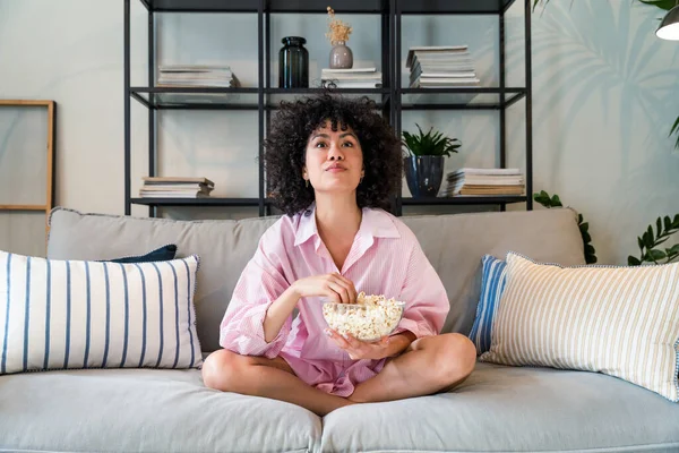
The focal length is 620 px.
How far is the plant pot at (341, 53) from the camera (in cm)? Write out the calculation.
Edges: (340, 41), (340, 69)
True span ≈ 11.3 cm
Span in the image = 69 - 41 = 28 px
Depth = focal length × true span / span in the image = 620 × 11.3 / 28 = 250.2 cm
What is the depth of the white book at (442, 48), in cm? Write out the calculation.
Edges: (408, 49), (468, 47)
True span ≈ 24.0 cm
Span in the image = √((468 - 408)² + (49 - 47)²) = 60 px
Depth = focal length × true span / span in the image = 620 × 24.0 / 60 = 248.0 cm
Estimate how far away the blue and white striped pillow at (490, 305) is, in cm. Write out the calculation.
Edges: (495, 257), (479, 356)
True span ≈ 29.8 cm
Span in the image = √((495 - 479)² + (356 - 257)²) = 100 px
Depth = focal length × true span / span in the image = 620 × 29.8 / 100 = 184.8 cm
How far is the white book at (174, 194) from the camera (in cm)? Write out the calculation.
Edges: (139, 193), (209, 194)
True span ≈ 27.6 cm
Span in the image = √((209 - 139)² + (194 - 193)²) = 70 px
Depth = focal length × true span / span in the image = 620 × 27.6 / 70 = 244.5 cm
